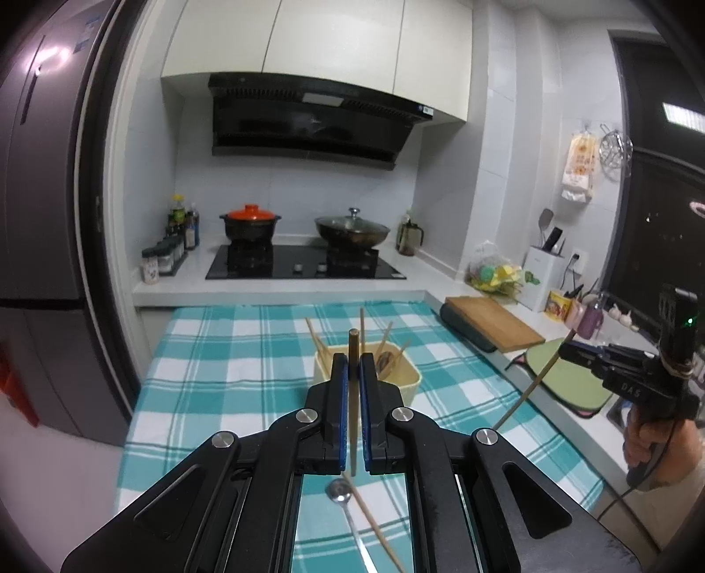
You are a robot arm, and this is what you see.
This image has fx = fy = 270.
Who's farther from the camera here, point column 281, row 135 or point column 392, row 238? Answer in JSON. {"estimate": "point column 392, row 238"}
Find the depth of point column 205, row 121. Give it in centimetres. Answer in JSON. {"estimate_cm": 95.1}
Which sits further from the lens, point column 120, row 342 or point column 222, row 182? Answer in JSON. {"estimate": "point column 222, row 182"}
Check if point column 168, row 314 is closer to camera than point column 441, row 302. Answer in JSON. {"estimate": true}
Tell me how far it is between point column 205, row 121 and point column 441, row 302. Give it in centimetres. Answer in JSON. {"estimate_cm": 128.3}
